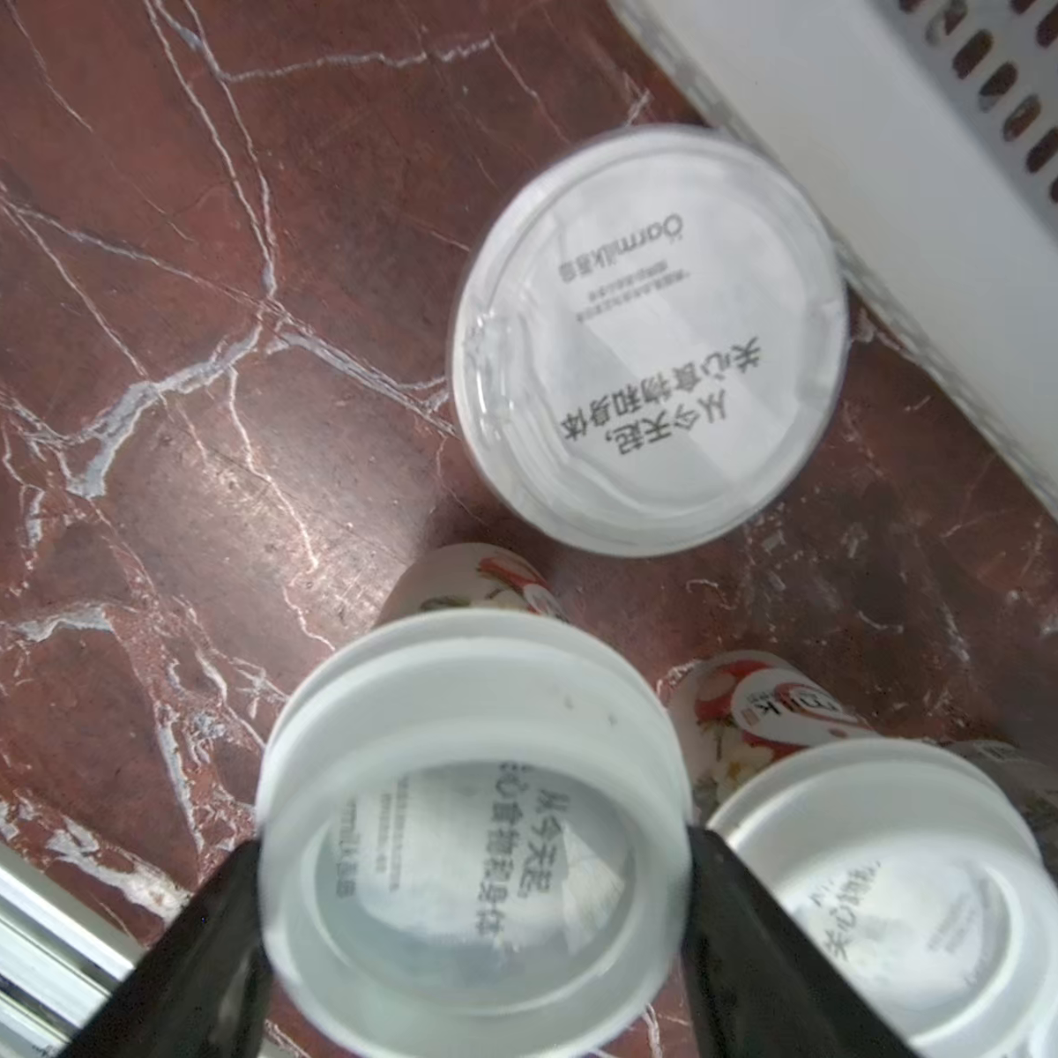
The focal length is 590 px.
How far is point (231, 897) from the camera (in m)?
0.08
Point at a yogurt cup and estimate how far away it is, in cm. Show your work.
Location: (647, 336)
Edge pixels: (481, 245), (817, 439)
Span in pixels = √((817 − 481)² + (439 − 245)²) = 388 px
Real span ≈ 7.2 cm
Depth = focal length × real span / span in pixels = 590 × 7.2 / 388 = 10.9 cm
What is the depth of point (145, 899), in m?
0.22
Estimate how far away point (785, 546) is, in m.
0.18
